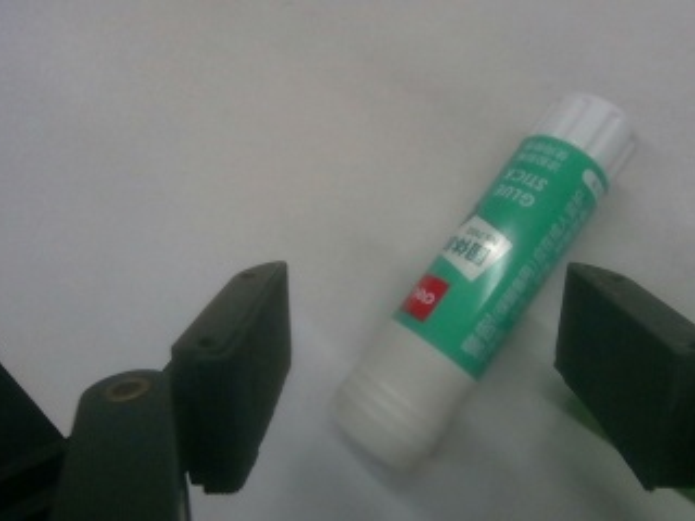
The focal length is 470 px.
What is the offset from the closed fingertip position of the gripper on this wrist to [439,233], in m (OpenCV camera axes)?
(0.009, -0.014, 0.020)

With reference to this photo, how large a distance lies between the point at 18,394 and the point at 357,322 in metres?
0.101

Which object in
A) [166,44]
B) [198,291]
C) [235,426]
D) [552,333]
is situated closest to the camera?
[235,426]

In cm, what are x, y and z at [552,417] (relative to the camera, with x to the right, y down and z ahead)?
(5.1, 3.9, 11.4)

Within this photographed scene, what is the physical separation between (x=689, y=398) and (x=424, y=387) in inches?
1.91

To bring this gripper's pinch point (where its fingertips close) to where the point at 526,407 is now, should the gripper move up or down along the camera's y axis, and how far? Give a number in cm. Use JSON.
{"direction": "down", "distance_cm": 3.0}

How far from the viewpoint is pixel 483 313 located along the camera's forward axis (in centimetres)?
9.9

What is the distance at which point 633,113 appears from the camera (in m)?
0.129

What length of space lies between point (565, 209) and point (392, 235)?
0.049m

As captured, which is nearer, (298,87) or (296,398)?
(296,398)

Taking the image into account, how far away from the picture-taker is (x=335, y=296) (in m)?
0.133

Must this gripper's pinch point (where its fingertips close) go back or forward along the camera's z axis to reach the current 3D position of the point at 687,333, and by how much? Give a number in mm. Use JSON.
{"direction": "back", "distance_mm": 46}

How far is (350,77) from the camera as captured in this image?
151 mm

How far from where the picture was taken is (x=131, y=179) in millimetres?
157

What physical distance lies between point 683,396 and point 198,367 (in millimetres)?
67

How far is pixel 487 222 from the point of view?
10.4cm

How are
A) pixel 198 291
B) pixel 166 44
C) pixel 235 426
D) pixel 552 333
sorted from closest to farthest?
pixel 235 426, pixel 552 333, pixel 198 291, pixel 166 44

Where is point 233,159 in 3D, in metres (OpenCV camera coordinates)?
(-0.036, -0.032, 0.151)

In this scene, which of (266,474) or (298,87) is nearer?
(266,474)

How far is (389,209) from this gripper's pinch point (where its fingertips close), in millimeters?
33

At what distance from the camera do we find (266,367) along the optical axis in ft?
0.270

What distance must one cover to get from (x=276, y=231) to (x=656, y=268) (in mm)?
105

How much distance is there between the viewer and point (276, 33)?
0.528 ft

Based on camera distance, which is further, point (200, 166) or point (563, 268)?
point (200, 166)

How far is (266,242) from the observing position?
0.142 metres

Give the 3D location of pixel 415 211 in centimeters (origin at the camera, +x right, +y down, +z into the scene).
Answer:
(2.0, -1.4, 13.5)

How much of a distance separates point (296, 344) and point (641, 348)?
0.087 metres
